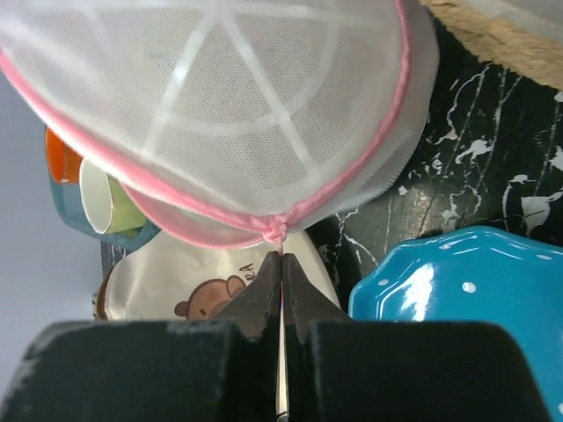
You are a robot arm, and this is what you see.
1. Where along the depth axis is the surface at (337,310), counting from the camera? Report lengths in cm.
Maybe 8.5 centimetres.
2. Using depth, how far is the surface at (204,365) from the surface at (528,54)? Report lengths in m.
Approximately 0.170 metres.
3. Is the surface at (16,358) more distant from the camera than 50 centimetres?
yes
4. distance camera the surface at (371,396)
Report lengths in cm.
Looks like 3.0 centimetres.
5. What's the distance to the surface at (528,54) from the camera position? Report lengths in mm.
The depth is 138 millimetres.
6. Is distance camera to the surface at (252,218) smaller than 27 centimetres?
yes
